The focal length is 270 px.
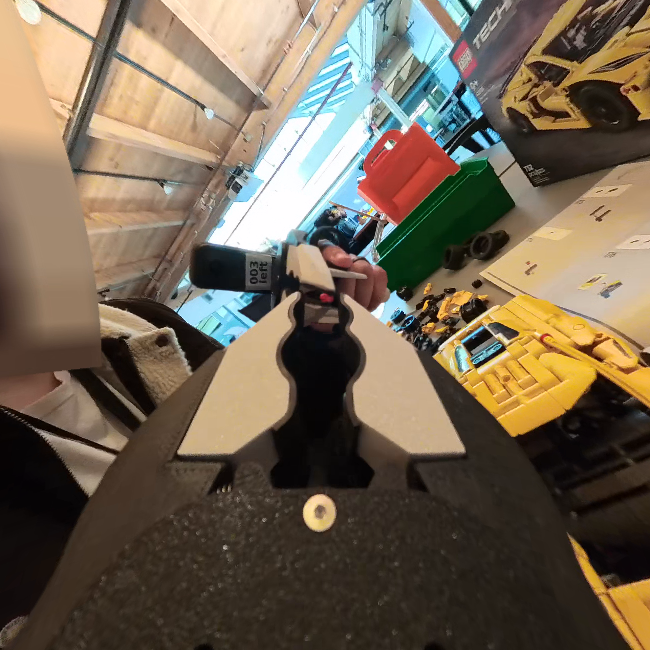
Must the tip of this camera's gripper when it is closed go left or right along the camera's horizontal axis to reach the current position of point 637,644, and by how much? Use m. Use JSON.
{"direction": "right", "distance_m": 0.104}

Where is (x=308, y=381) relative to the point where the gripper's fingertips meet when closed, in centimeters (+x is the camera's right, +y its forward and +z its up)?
(-2.4, 27.7, -10.4)

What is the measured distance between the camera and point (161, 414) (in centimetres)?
7.2

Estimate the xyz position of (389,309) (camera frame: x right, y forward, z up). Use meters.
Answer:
(0.151, 0.642, 0.036)

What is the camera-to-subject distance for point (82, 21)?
2130 mm

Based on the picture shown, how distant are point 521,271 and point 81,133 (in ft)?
11.083

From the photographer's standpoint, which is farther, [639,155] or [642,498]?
[639,155]

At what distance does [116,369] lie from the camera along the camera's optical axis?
0.328 m

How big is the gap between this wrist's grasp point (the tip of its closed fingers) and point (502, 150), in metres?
1.044

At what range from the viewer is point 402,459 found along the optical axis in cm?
6.3

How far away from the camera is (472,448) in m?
0.064

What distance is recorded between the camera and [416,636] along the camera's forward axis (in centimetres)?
3.7

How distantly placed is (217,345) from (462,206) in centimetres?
50.7

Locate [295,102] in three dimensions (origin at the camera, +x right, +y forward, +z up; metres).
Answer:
(-0.494, 4.492, 3.667)

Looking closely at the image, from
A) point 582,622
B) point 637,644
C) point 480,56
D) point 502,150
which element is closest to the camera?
point 582,622

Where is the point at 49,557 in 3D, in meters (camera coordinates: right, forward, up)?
(-0.206, 0.205, -0.174)

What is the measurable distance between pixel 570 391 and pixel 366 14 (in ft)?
22.423

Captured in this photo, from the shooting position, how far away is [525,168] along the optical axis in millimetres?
465

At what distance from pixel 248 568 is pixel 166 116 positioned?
468.2 cm

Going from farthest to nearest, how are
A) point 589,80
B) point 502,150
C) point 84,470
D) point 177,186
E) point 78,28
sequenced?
point 177,186 → point 78,28 → point 502,150 → point 589,80 → point 84,470

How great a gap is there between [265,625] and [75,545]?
0.038 meters

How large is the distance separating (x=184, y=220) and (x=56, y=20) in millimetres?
3068

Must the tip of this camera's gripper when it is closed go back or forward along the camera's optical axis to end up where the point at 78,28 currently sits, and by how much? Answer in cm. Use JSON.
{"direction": "forward", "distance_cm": 196.5}

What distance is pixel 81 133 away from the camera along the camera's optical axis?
227.5 centimetres

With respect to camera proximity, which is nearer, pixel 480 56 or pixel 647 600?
pixel 647 600

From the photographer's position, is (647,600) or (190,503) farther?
(647,600)

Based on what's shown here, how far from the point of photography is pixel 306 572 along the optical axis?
43mm
